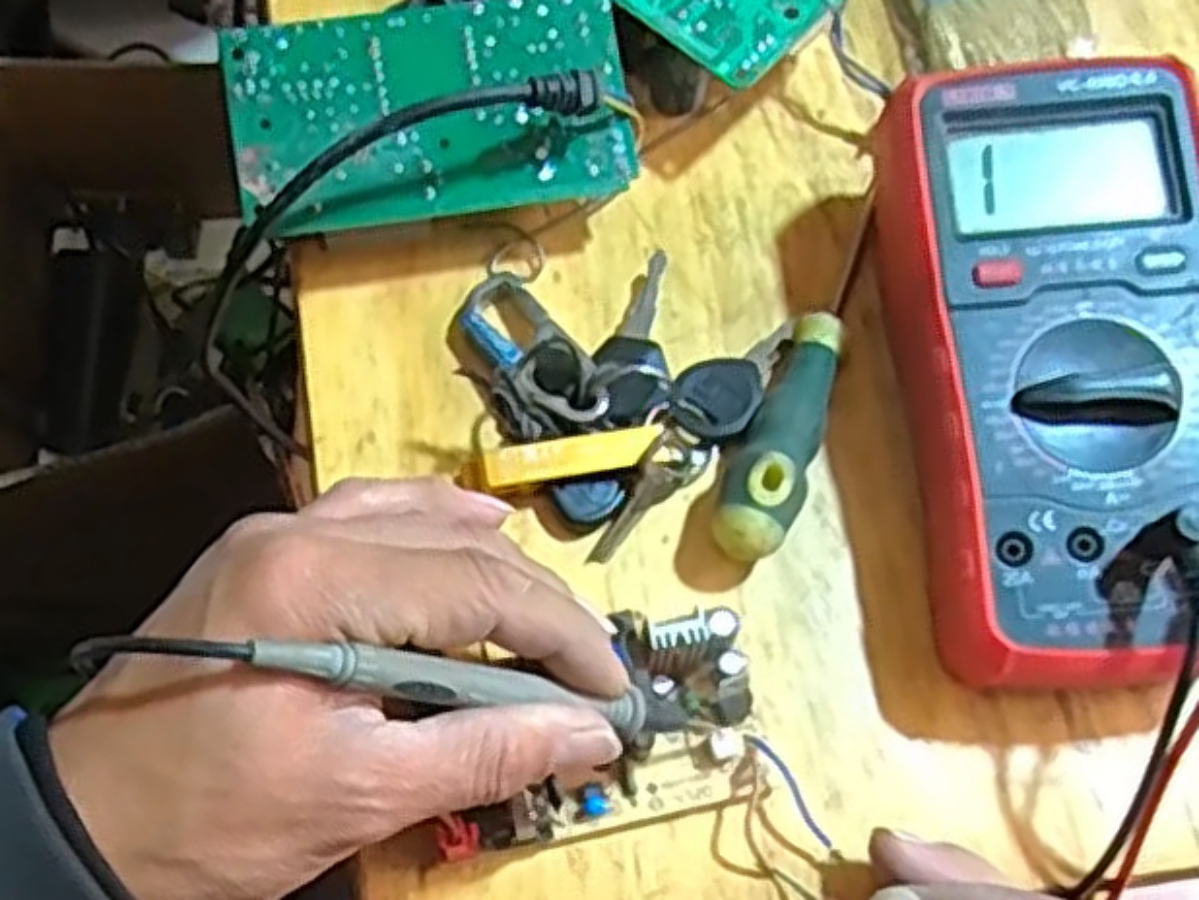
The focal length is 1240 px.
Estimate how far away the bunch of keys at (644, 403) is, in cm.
38.3
